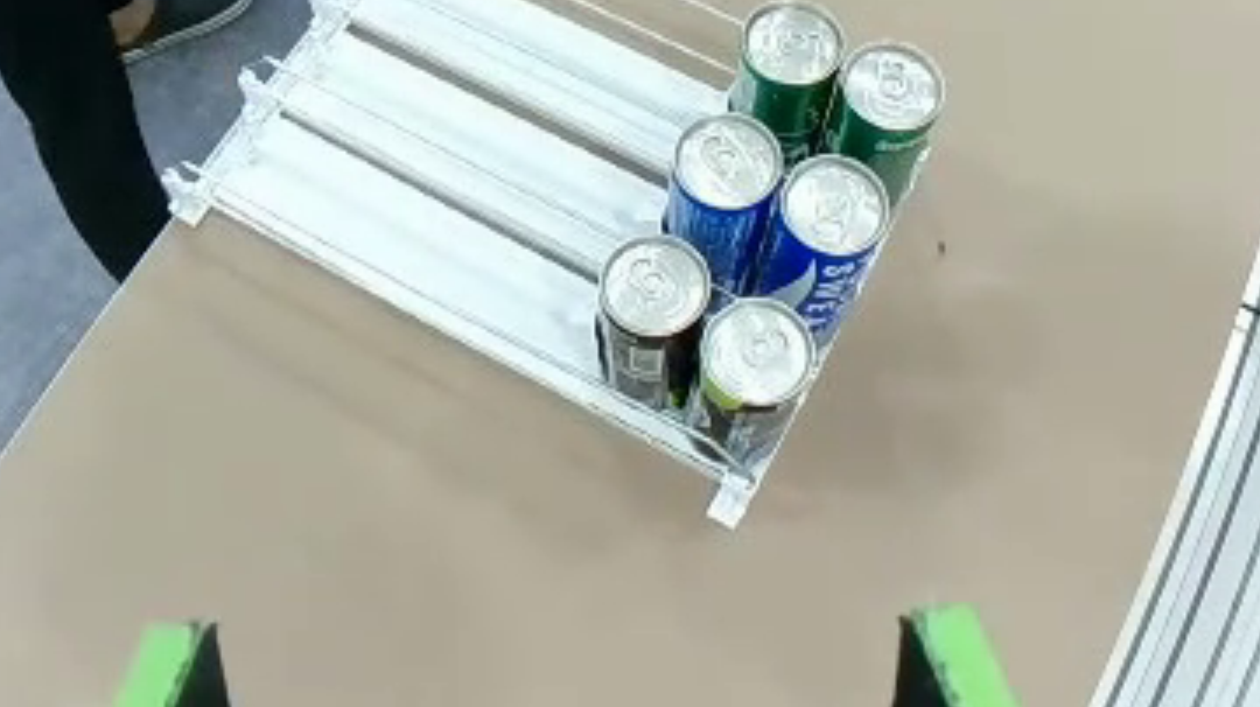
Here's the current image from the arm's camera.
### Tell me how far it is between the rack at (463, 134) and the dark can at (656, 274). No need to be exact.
The distance of the rack at (463, 134) from the dark can at (656, 274) is about 8 inches.

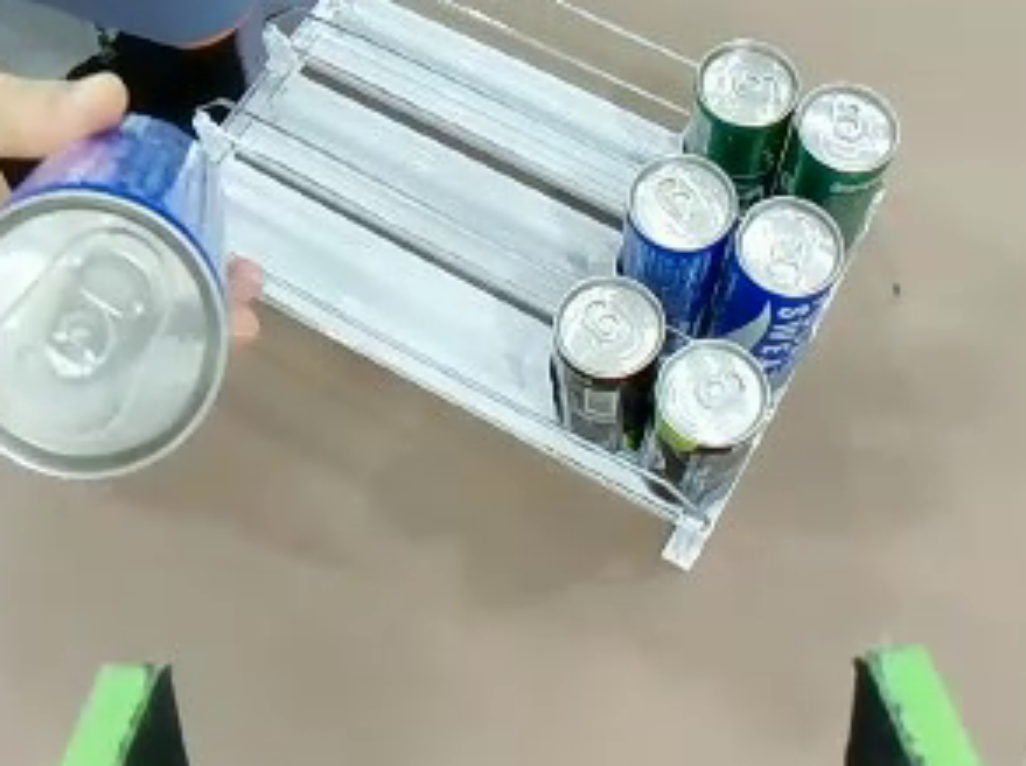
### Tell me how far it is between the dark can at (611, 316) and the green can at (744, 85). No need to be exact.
The distance of the dark can at (611, 316) from the green can at (744, 85) is about 5 inches.

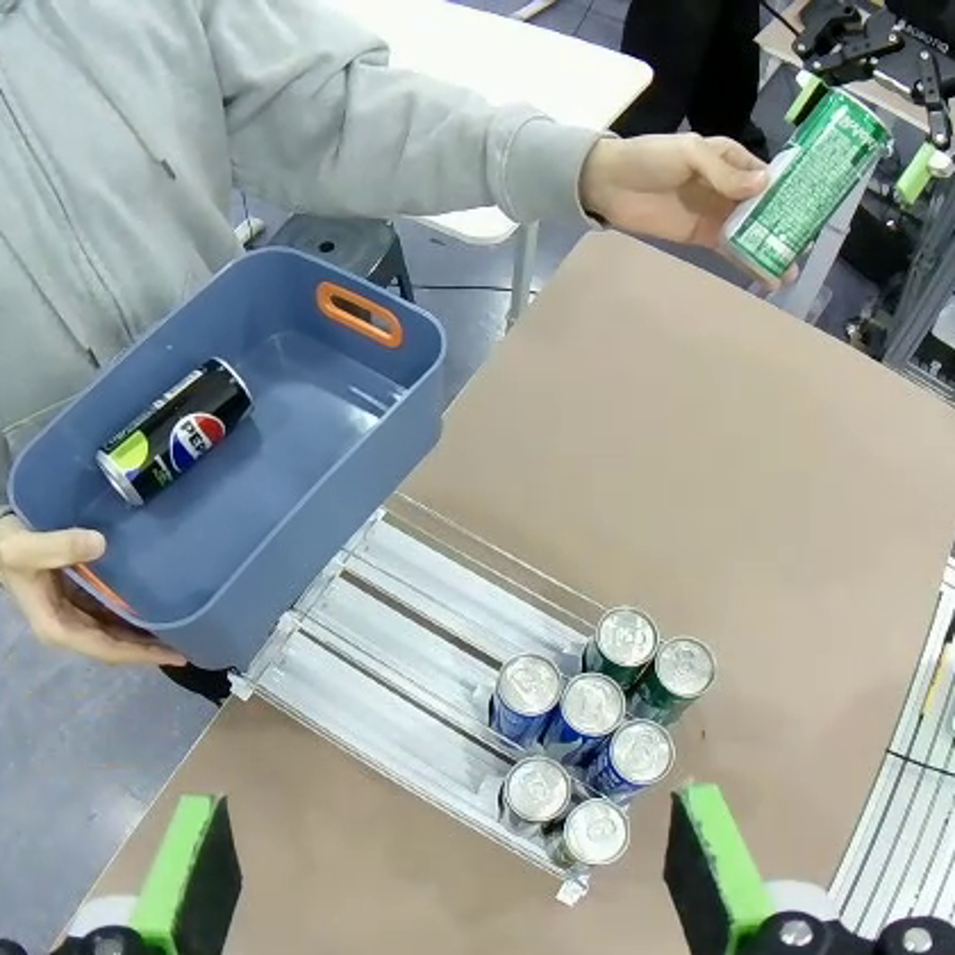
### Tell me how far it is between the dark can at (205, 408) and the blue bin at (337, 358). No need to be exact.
The distance of the dark can at (205, 408) from the blue bin at (337, 358) is about 5 inches.

